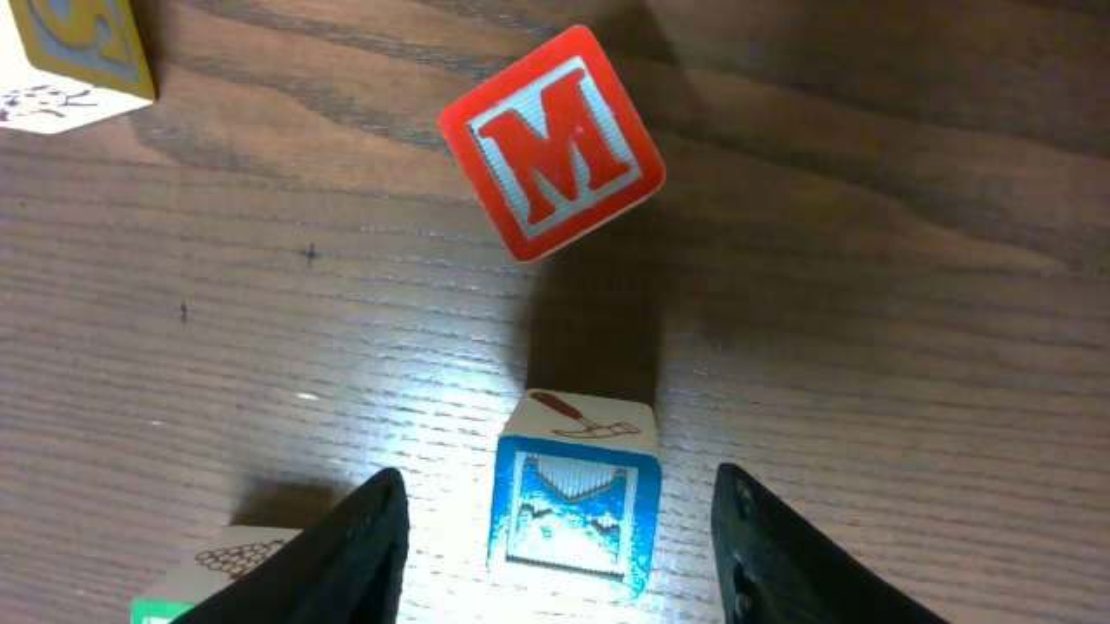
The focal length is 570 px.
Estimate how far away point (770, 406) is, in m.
0.126
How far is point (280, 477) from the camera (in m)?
0.144
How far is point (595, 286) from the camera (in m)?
0.127
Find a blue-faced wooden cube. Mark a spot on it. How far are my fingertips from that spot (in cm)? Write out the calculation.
Where the fingertips would meet: at (548, 516), depth ≈ 9.5 cm
Blue-faced wooden cube: at (576, 474), depth ≈ 10.1 cm
Ahead = object depth − fingertip depth = 10.1 − 9.5 = 0.6 cm
Right of the fingertips ≈ 0.5 cm
Down from the fingertips ≈ -0.5 cm
Straight-line distance = √(ahead² + right² + down²) = √(0.6² + 0.5² + (-0.5)²) = 0.9 cm
